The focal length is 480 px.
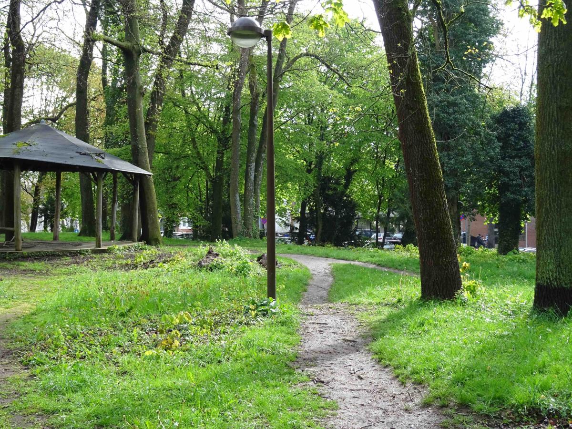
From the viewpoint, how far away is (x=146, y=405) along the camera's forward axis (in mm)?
4242

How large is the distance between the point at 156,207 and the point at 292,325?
12574 millimetres

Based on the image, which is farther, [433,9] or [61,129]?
[61,129]

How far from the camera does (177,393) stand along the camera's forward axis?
4.47 m

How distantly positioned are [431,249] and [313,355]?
3.23 metres

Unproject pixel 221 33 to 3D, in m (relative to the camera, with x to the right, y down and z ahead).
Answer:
(-2.56, -7.25, 19.00)

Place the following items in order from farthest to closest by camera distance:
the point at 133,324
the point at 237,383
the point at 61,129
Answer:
1. the point at 61,129
2. the point at 133,324
3. the point at 237,383

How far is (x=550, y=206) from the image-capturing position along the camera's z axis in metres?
6.75

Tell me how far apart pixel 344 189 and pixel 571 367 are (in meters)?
27.6

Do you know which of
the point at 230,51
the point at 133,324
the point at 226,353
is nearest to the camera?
the point at 226,353

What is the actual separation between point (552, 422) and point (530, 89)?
10.9 meters

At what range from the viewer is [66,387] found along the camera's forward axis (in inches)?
185

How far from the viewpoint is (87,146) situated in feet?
54.2

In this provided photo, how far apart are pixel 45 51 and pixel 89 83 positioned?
43.0ft

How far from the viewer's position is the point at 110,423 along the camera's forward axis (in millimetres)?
3998

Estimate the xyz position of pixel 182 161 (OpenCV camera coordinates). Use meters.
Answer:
(-6.34, -3.22, 29.05)

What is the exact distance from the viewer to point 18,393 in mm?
4645

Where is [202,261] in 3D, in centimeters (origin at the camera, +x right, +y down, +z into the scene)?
(-207, 118, 1180)

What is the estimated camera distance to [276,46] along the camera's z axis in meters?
25.0

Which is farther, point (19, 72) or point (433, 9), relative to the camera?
point (433, 9)

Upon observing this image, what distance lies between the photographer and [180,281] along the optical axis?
31.9ft

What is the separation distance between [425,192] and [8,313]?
280 inches

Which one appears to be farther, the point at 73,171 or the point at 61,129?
the point at 61,129
